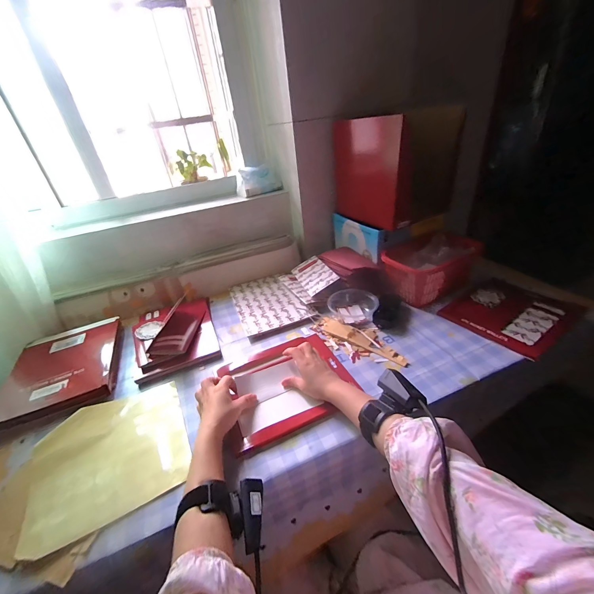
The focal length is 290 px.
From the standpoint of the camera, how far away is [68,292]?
0.73 meters

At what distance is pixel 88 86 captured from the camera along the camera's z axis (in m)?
0.93

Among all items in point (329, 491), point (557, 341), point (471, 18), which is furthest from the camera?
point (471, 18)

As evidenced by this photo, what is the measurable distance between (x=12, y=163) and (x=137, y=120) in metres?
0.47

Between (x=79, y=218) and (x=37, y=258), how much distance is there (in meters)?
0.23

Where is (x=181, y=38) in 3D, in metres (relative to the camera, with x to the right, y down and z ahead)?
(-0.398, -0.890, 0.985)

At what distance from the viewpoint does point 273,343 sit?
641 millimetres

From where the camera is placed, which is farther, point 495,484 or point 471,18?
point 471,18

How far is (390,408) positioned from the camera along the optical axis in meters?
0.39

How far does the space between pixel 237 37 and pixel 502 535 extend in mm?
1116

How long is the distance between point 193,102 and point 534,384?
1.34 m

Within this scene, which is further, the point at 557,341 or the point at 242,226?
the point at 242,226

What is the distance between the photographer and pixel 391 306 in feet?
2.24

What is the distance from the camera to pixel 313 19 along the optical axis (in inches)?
26.05

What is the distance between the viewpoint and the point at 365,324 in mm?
658

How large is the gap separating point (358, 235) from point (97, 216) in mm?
805

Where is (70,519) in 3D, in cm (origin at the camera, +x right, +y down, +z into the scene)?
(-30.0, 29.4, 37.9)

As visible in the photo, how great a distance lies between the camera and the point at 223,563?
269 millimetres

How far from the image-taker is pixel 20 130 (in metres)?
0.73

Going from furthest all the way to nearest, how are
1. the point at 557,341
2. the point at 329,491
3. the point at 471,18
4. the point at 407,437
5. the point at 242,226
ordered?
the point at 242,226
the point at 471,18
the point at 557,341
the point at 329,491
the point at 407,437

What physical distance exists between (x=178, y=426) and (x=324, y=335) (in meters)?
0.33

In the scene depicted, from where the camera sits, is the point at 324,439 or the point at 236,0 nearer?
the point at 324,439

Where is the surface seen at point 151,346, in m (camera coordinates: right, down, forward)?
(-0.310, 0.106, 0.612)
